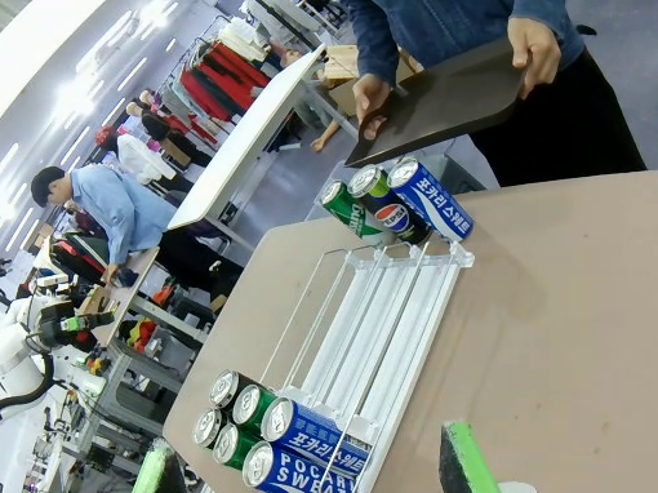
The object referred to as the can at 413,181 is roughly 5.3 inches long.
